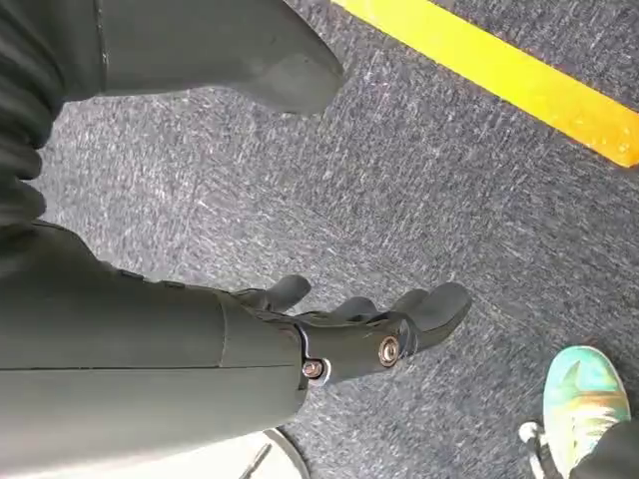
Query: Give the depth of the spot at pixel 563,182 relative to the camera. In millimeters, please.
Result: 483 millimeters
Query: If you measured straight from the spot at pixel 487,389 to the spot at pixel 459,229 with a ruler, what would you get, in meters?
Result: 0.254 meters
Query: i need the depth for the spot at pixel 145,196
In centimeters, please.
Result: 78.1 centimeters
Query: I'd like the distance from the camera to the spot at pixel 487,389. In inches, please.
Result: 24.5 inches
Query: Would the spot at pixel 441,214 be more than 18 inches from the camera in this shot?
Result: Yes
